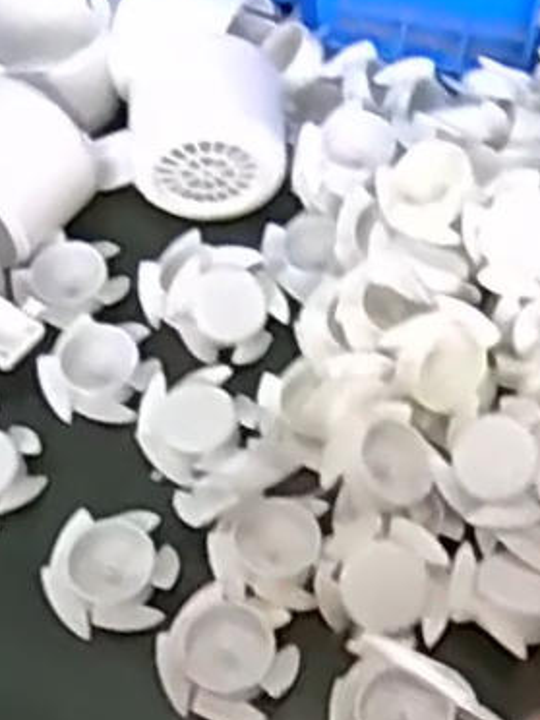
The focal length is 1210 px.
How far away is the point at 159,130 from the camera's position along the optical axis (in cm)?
44.5

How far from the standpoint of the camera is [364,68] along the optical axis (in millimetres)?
470

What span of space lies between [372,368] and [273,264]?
6.8 centimetres

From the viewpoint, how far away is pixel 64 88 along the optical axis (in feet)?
1.512

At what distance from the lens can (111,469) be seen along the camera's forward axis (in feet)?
1.385

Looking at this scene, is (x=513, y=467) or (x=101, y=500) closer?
(x=513, y=467)

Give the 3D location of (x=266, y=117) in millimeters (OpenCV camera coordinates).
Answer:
(-1, -91, 450)

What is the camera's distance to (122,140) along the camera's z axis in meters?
0.462

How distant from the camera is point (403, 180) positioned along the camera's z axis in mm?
421

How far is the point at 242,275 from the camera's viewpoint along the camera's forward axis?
43.0 centimetres

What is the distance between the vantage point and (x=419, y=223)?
410mm

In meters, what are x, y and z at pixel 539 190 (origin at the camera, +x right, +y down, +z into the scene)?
(0.087, -0.055, 0.387)

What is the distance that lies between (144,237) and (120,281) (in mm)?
27

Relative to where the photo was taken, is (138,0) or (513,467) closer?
(513,467)

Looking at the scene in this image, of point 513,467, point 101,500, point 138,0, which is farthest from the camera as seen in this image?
point 138,0

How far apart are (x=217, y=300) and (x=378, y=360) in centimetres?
6.5

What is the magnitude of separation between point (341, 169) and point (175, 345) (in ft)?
0.292

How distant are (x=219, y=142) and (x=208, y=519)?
0.468 feet

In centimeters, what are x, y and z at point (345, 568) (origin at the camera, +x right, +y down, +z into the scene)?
(2.3, 6.3, 37.4)

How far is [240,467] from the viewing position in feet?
1.242

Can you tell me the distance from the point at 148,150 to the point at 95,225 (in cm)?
3.7

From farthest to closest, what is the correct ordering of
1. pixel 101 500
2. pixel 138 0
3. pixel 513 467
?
pixel 138 0, pixel 101 500, pixel 513 467
